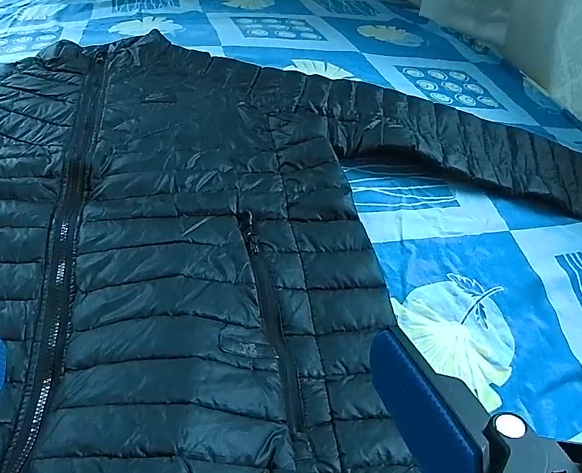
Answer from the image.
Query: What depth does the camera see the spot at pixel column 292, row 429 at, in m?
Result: Approx. 0.223 metres
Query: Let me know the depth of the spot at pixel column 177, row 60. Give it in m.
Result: Approx. 0.543 metres
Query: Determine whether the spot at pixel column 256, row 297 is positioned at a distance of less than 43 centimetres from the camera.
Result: Yes
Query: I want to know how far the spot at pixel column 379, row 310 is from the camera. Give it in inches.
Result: Approx. 11.5 inches
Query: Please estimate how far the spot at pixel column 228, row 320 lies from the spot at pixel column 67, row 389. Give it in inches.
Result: Approx. 4.1 inches
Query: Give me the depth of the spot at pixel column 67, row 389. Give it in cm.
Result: Approx. 20.9 centimetres
